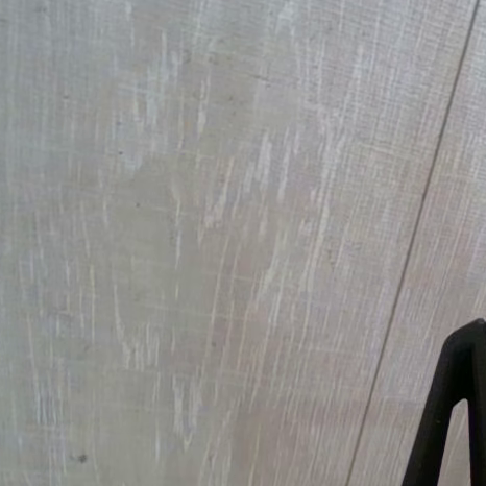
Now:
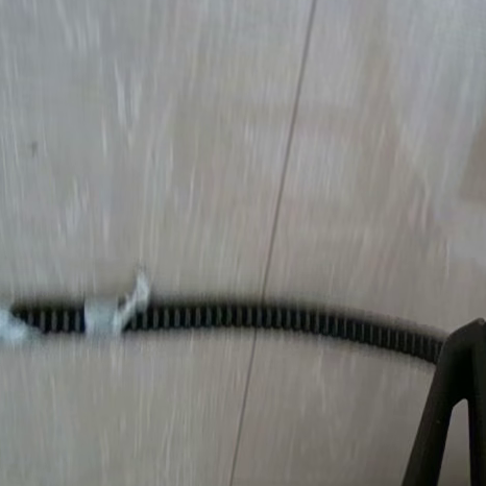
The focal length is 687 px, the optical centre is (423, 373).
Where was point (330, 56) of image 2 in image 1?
[408, 356]
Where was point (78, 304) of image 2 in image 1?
out of view
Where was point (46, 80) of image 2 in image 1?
[99, 398]
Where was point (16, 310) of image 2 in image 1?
out of view
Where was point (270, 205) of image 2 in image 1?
out of view
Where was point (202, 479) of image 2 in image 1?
out of view
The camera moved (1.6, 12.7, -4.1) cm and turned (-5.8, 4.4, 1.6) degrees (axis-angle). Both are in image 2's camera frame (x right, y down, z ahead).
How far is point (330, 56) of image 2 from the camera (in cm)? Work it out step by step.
Match in image 1: (408, 356)
Lens distortion: small
Corrected for the turn = (408, 356) rotated by (5.8, -4.4, -1.6) degrees = (353, 287)
Disparity in y = 287 - 56 = 231 px
Pixels from centre = 287 - 373 = -86 px
Depth = (focal length * move down - pixels from centre * move ahead) / disparity = (687 * 12.7 - (-86) * (-4.1)) / 231 = (8724.9 - 352.6) / 231 = 8372.3 / 231 = 36.2 cm
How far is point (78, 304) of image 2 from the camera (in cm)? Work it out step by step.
Match in image 1: out of view, so can't triangulate
Estimated depth ≈ 39.1 cm
